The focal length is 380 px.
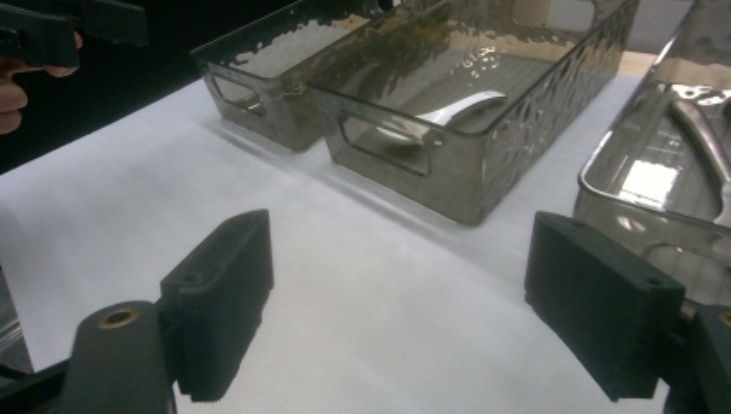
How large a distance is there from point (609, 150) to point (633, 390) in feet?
0.53

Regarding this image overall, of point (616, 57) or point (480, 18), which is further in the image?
point (480, 18)

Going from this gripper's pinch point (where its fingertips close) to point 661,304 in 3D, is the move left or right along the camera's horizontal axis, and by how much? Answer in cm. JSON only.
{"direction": "right", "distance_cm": 4.2}

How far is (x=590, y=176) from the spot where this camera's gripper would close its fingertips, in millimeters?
117

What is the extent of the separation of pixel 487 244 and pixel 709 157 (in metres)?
0.17

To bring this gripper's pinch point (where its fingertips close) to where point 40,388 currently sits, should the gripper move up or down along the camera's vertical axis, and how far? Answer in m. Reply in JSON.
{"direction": "down", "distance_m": 0.020}

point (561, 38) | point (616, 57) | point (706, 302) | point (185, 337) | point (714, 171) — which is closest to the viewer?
point (185, 337)

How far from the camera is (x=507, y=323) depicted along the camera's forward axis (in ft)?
0.67

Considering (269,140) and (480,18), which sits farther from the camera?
(480,18)

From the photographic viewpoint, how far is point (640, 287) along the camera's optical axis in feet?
0.21

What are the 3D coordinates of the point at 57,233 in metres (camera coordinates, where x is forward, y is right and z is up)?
(0.328, -0.271, -0.024)

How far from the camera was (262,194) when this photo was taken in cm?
32.0

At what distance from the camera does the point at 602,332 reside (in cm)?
7.2

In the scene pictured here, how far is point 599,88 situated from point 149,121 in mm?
492

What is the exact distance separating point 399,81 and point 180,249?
0.25 metres

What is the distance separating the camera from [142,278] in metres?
0.27

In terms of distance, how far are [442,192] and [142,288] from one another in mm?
221

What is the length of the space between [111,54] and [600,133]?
0.60 metres

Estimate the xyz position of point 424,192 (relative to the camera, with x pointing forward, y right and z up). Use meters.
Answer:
(0.262, 0.042, 0.010)

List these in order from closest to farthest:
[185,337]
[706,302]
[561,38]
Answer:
1. [185,337]
2. [706,302]
3. [561,38]

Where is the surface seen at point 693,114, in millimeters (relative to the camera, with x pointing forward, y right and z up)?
(284, 251, 70)

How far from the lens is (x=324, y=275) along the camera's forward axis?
0.25m

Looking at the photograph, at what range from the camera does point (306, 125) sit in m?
0.35

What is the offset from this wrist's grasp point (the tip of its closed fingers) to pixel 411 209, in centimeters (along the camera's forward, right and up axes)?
(16.6, 2.5, 0.5)

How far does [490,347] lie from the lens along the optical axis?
0.644ft

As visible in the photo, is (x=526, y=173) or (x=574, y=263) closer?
(x=574, y=263)

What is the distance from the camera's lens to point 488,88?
0.38 metres
